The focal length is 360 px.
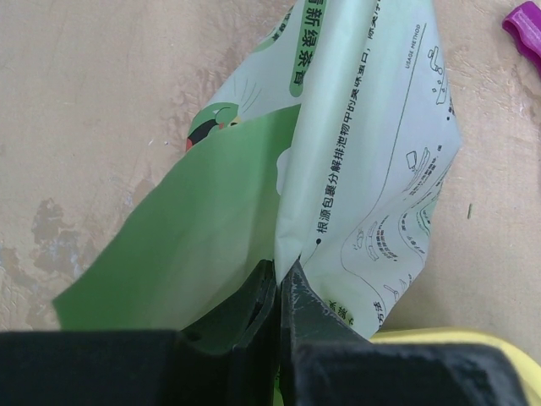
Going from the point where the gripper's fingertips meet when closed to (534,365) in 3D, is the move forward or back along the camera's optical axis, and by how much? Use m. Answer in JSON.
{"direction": "forward", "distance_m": 0.042}

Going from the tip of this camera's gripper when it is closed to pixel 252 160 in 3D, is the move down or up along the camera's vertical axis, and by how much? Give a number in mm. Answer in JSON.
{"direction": "up", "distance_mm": 42}

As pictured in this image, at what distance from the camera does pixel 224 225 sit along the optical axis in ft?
0.431

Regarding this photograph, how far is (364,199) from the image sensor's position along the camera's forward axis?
15.7 centimetres

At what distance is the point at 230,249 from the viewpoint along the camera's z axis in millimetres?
132

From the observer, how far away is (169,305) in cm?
13.2

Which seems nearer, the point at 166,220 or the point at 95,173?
the point at 166,220

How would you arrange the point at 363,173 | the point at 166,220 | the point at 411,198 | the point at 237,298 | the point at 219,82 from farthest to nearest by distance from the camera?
the point at 219,82
the point at 411,198
the point at 363,173
the point at 166,220
the point at 237,298

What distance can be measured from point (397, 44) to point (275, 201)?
90 millimetres

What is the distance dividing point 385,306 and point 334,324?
8.2cm

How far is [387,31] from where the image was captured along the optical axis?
15.2 centimetres

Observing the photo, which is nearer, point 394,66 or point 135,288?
point 135,288

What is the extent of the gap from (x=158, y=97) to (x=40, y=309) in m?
0.200

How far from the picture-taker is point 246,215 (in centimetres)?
13.3

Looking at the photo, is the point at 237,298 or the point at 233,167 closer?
the point at 237,298

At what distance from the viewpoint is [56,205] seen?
31.3 centimetres

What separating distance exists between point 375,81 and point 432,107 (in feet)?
0.123

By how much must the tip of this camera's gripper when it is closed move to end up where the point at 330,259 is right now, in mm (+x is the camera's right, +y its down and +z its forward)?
(21, -2, 7)

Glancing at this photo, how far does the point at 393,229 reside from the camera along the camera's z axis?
189 millimetres

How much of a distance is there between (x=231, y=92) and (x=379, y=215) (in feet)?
0.341

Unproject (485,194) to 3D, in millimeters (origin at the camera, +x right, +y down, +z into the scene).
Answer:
(173, -7, 278)

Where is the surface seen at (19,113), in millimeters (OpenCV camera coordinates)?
(-208, -74, 319)

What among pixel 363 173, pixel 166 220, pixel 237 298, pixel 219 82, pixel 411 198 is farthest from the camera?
pixel 219 82

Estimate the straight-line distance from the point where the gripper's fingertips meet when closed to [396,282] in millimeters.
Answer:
60

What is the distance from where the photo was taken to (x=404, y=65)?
15.9 centimetres

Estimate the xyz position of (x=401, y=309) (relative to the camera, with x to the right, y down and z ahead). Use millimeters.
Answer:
(105, 86, 282)

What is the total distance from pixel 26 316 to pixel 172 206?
26.6 centimetres
